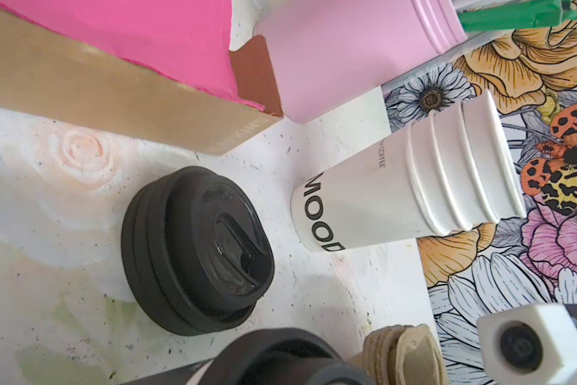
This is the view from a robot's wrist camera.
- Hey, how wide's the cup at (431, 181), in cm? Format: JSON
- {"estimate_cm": 7.4}
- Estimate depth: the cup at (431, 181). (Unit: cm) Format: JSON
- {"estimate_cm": 27.7}
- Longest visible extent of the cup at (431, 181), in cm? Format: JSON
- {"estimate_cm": 15.6}
